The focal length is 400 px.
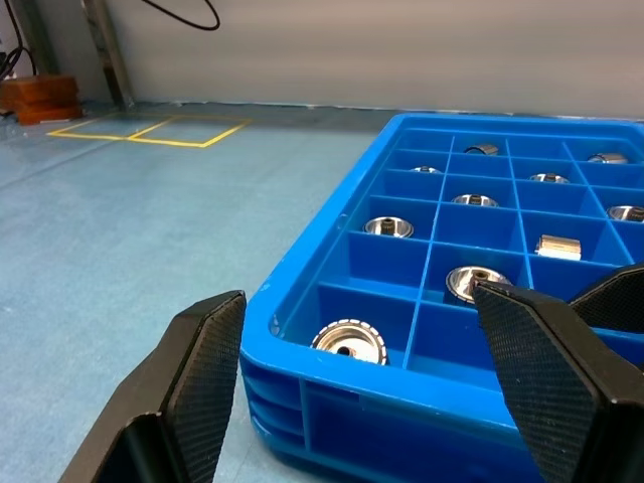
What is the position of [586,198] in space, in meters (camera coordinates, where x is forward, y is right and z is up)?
(0.269, 0.180, 0.031)

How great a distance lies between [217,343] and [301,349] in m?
0.06

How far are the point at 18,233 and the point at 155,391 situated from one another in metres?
0.37

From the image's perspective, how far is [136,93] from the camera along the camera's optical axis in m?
0.82

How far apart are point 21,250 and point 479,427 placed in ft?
1.19

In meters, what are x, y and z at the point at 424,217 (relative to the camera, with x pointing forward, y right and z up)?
(0.271, 0.069, 0.017)

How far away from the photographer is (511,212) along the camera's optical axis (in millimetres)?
250

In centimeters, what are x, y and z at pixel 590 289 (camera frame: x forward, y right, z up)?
(17.8, 12.1, -2.1)

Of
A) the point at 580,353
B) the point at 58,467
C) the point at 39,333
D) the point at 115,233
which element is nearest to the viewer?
the point at 580,353

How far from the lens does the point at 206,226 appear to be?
345 mm

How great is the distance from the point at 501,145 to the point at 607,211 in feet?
0.41

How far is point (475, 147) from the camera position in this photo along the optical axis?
365mm

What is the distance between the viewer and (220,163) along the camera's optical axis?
47.3 cm

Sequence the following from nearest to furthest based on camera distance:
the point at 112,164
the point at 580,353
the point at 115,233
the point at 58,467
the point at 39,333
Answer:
the point at 580,353 < the point at 58,467 < the point at 39,333 < the point at 115,233 < the point at 112,164

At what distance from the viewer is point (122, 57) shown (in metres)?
0.79

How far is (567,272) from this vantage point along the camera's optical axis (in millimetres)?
208

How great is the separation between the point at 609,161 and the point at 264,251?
293 mm

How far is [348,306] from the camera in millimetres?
199

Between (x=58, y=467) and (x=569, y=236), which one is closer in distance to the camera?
(x=58, y=467)

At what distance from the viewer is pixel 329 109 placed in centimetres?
66.0

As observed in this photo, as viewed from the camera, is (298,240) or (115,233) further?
(115,233)

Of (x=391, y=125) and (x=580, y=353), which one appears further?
(x=391, y=125)

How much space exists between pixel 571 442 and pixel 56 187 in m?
0.51
